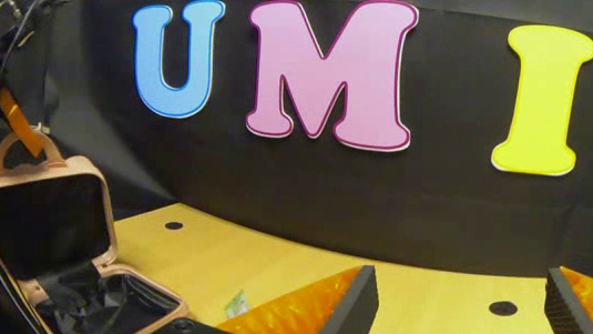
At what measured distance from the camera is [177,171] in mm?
984

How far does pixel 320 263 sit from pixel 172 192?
56.3cm

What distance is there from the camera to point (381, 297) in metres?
0.64

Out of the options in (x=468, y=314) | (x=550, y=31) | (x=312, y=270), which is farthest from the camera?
(x=312, y=270)

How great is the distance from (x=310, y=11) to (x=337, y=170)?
354 mm

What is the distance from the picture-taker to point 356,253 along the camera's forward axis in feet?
2.61

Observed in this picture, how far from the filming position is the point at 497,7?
47.5 centimetres

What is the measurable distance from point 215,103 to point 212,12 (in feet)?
0.75

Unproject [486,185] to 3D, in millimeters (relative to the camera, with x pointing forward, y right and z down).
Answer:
(575, 337, 46)

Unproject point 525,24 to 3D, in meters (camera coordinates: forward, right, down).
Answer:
(0.460, 0.372, -0.276)

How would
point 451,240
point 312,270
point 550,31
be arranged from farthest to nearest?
1. point 312,270
2. point 451,240
3. point 550,31

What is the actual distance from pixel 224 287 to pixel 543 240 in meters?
0.66

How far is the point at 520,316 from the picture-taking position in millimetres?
493

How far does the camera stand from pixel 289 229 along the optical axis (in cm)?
87.0

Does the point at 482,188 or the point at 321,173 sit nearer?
the point at 482,188

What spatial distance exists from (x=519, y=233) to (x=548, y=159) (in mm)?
182

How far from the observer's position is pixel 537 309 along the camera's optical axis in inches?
19.66

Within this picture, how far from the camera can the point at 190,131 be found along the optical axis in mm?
864

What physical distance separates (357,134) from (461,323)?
0.43m

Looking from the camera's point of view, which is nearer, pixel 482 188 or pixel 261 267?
pixel 482 188

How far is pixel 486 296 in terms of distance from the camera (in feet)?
1.89

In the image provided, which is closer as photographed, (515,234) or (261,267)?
(515,234)

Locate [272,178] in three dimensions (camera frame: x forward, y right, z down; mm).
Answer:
(805, -57, 29)
